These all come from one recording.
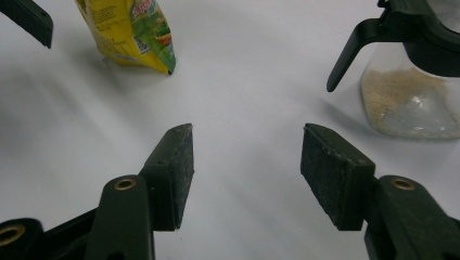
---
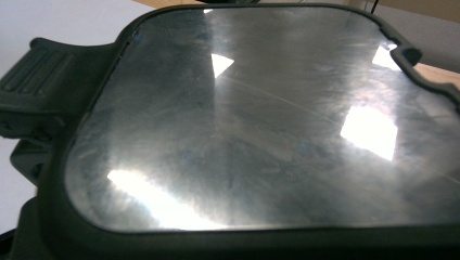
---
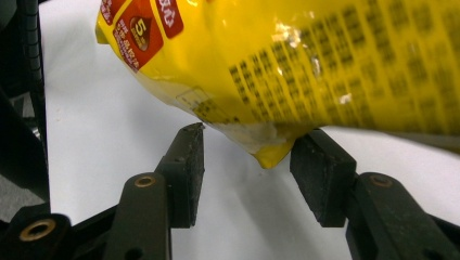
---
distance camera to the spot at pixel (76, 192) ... 14.3 centimetres
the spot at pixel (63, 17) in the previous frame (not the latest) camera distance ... 26.2 centimetres
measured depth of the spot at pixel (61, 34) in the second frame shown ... 23.9 centimetres
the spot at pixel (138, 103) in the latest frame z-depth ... 17.5 centimetres
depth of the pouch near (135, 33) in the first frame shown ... 20.7 centimetres
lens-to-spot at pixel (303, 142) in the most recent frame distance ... 8.8 centimetres
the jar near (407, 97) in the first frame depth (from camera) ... 19.6 centimetres
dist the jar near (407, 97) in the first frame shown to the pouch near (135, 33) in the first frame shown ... 24.0 centimetres
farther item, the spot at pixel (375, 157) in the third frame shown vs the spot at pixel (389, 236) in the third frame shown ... the spot at pixel (375, 157) in the third frame shown
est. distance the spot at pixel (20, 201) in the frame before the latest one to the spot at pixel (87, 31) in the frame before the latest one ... 18.4 centimetres
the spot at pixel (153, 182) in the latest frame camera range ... 6.8 centimetres
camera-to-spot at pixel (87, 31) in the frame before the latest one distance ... 24.1 centimetres
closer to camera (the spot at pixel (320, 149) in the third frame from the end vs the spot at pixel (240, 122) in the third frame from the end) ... the spot at pixel (320, 149) in the third frame from the end
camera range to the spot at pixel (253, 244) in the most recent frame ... 11.4 centimetres
